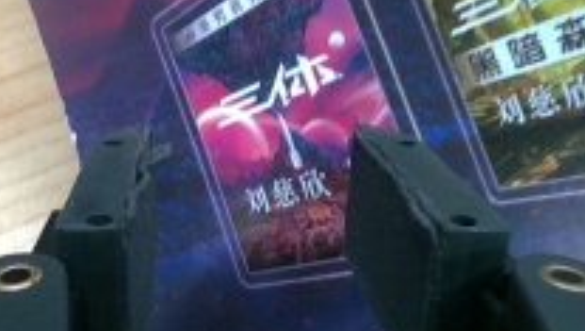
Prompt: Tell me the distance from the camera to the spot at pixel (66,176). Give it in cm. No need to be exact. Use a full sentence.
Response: From the lens, the spot at pixel (66,176) is about 16 cm away.

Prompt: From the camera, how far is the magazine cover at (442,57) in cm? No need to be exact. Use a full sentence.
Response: In camera coordinates, the magazine cover at (442,57) has a depth of 12 cm.

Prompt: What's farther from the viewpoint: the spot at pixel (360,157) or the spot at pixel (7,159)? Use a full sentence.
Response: In terms of distance to the camera, between the spot at pixel (360,157) and the spot at pixel (7,159) the larger belongs to the spot at pixel (7,159).

